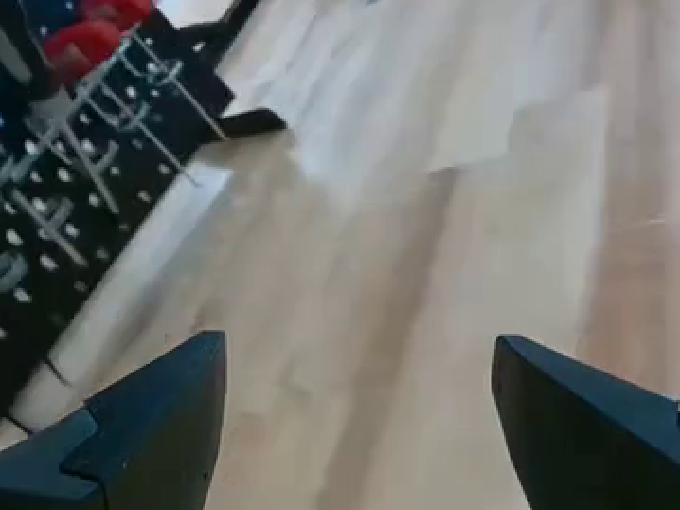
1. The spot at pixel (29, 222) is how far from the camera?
Roughly 13.9in.
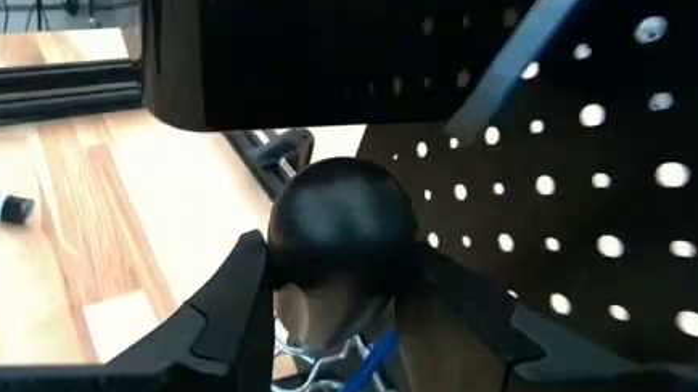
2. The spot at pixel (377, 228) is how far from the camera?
Roughly 3.7in.
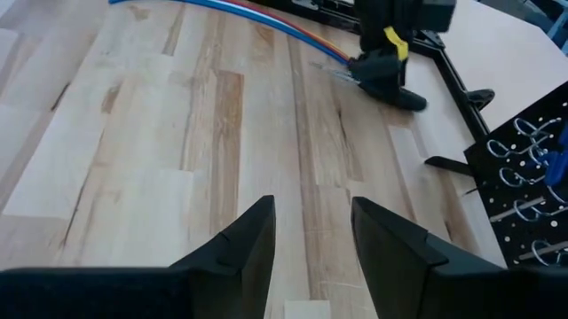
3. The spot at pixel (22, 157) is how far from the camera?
Roughly 9.4in.
